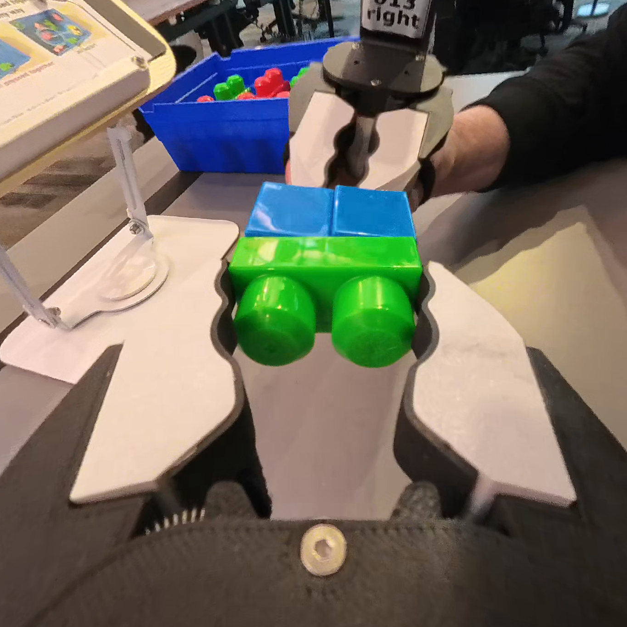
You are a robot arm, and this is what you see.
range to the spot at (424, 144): 18 cm.
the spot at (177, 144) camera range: 51 cm.
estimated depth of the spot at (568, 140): 33 cm.
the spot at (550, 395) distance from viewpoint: 8 cm.
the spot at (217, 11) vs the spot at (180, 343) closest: The spot at (180, 343).
